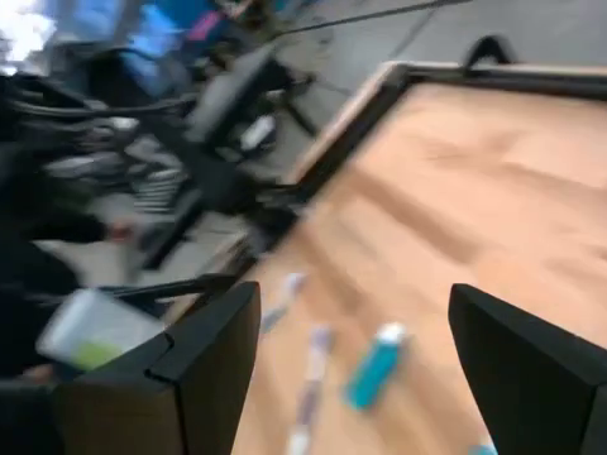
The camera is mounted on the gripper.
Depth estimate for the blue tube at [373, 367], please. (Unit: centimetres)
about 41.7 cm
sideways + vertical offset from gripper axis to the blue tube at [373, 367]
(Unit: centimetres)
4.7 cm right, 22.1 cm down
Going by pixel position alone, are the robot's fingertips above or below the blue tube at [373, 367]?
above
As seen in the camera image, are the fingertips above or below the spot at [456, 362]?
above
